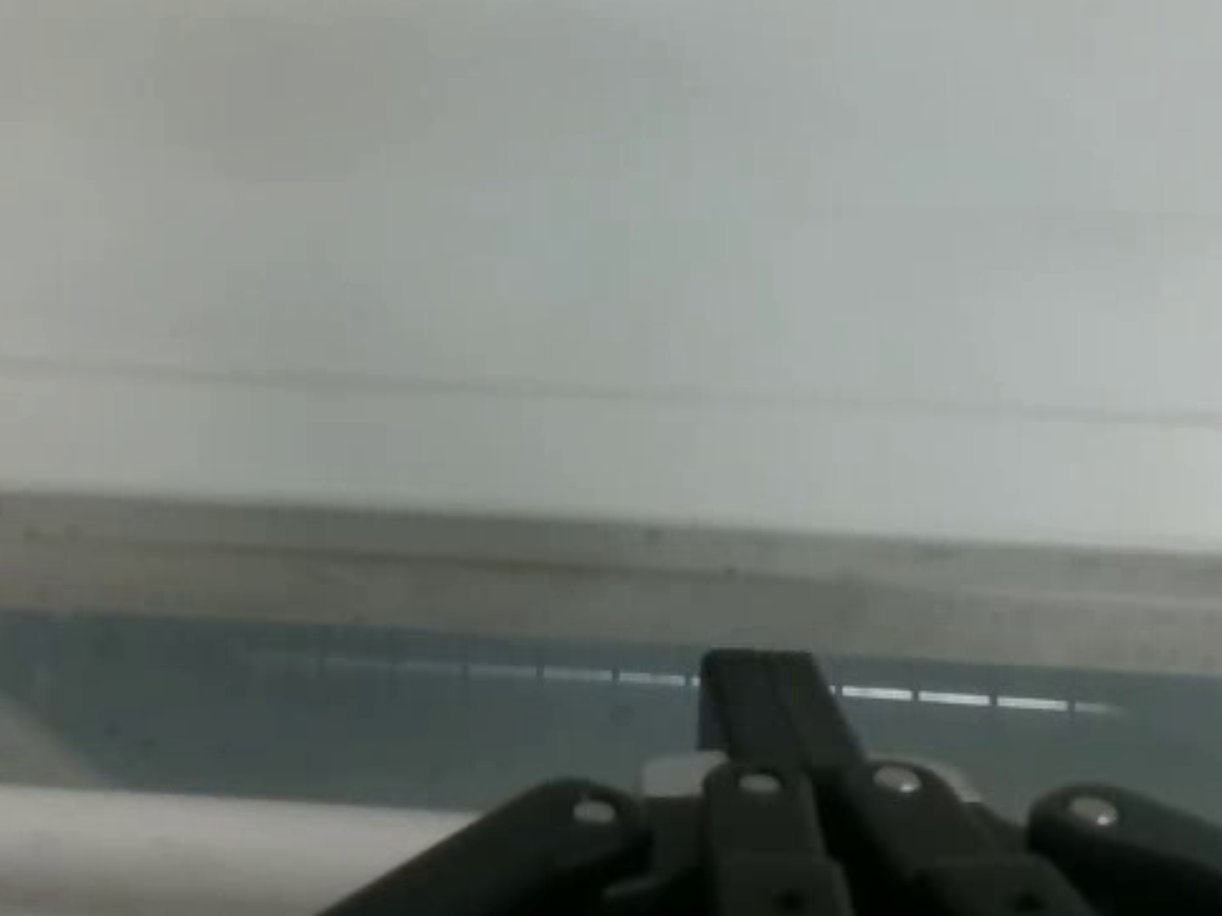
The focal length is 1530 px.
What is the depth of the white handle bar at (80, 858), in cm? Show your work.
True span ≈ 1.7 cm
Endpoints: (77, 915), (85, 793)
Apparent span = √((85 − 77)² + (915 − 793)²) = 122 px
Depth = focal length × true span / apparent span = 1530 × 1.7 / 122 = 21.3 cm
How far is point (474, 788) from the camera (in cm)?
49.3
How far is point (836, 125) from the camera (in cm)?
24.8
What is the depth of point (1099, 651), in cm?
24.2
